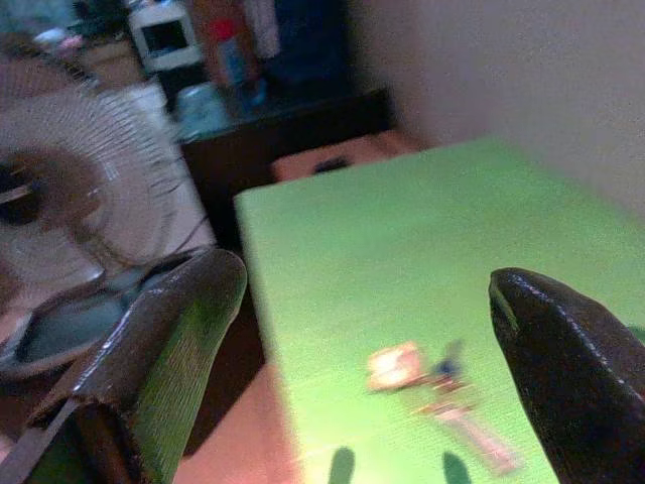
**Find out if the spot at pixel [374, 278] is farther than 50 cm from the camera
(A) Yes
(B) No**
(B)

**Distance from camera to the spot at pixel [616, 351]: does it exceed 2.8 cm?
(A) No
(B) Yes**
(B)

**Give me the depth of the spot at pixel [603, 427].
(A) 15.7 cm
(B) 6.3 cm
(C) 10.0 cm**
(B)

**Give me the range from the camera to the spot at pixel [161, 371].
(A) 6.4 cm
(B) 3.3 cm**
(A)

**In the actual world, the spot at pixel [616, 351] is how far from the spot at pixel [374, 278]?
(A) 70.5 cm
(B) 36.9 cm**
(B)

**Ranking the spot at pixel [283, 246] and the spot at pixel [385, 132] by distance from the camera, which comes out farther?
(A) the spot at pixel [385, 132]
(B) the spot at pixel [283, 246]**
(A)

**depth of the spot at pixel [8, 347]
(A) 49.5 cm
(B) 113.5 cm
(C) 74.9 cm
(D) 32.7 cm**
(C)

